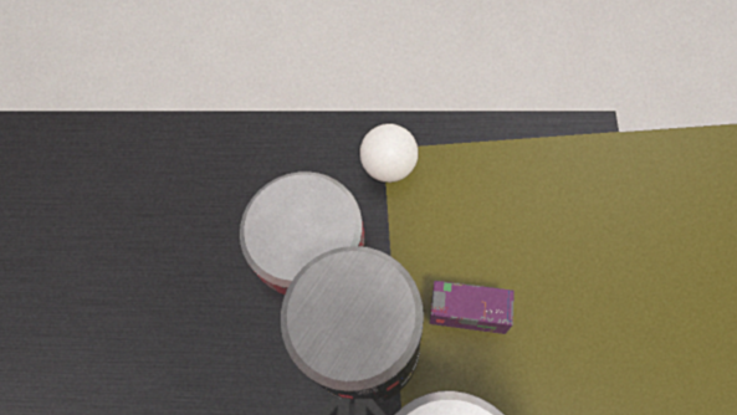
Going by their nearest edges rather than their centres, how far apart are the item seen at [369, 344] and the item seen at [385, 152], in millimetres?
79 millimetres
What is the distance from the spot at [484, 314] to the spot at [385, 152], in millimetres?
129 millimetres
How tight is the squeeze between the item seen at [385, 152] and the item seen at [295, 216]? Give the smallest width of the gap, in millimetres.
23 millimetres
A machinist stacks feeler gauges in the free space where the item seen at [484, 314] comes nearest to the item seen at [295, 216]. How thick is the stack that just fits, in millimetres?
56 millimetres
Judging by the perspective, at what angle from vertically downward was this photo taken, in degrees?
22 deg
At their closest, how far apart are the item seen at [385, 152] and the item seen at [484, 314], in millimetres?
82 millimetres
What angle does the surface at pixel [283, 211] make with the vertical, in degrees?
90 deg
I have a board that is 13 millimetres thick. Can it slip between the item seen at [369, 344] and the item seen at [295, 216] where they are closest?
no
